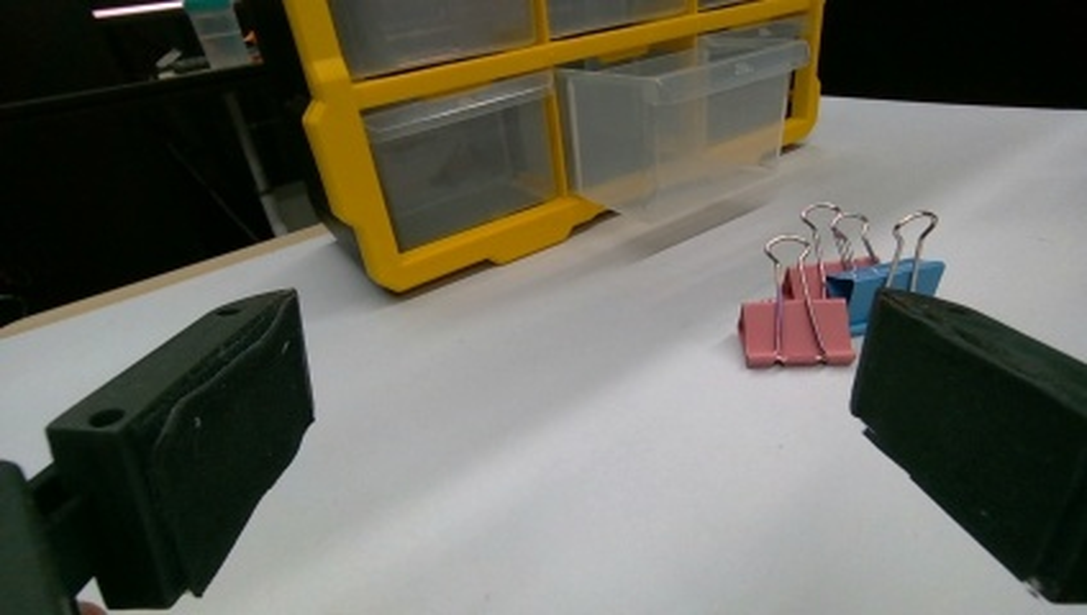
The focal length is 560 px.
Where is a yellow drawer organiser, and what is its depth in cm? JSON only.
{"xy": [529, 229], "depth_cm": 35.1}
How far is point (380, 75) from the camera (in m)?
0.28
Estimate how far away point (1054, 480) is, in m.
0.06
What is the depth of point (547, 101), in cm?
33.7
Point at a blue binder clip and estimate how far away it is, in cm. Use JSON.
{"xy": [911, 275], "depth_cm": 23.3}
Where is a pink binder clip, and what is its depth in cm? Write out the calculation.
Location: (793, 329)
Opposite edges: (743, 303), (841, 300)
Size in pixels = sqrt((841 - 743)^2 + (303 - 300)^2) = 98 px
Physical size: about 3.9 cm
Depth = focal length * physical size / size in pixels = 560 * 3.9 / 98 = 22.3 cm
